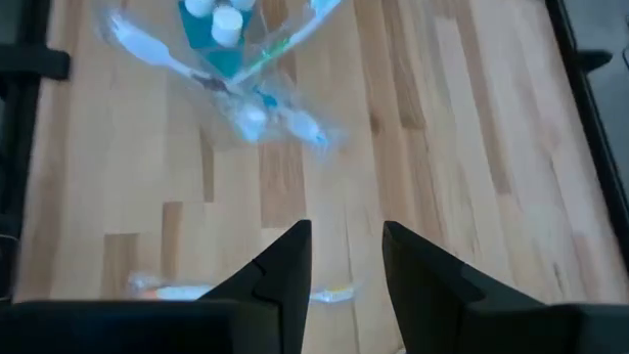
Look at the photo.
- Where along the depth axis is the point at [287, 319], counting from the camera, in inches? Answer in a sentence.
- Looking through the camera, the point at [287, 319] is about 2.5 in away.
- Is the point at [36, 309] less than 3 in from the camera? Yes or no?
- Yes.
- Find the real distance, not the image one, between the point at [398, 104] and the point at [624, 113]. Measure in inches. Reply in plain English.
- Straight-line distance, the point at [398, 104] to the point at [624, 113]: 18.3 in.
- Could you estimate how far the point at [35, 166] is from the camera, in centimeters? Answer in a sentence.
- The range from the camera to the point at [35, 166] is 26.7 cm.
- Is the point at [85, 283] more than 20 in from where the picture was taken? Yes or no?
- No.
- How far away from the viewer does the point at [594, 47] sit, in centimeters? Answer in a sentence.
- The camera is separated from the point at [594, 47] by 60.2 cm.
